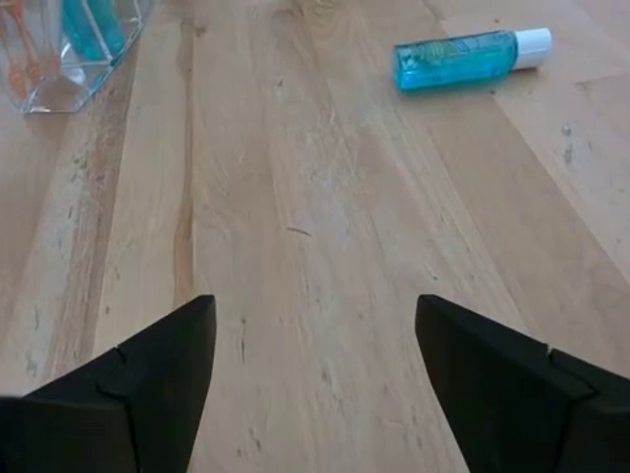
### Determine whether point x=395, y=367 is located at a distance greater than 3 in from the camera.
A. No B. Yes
B

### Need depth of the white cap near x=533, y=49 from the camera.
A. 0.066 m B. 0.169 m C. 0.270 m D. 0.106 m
C

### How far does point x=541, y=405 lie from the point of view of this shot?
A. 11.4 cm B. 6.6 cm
B

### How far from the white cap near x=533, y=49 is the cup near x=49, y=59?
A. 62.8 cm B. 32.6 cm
B

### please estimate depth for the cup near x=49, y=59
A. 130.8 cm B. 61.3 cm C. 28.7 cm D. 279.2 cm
C

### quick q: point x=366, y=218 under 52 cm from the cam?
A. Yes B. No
A

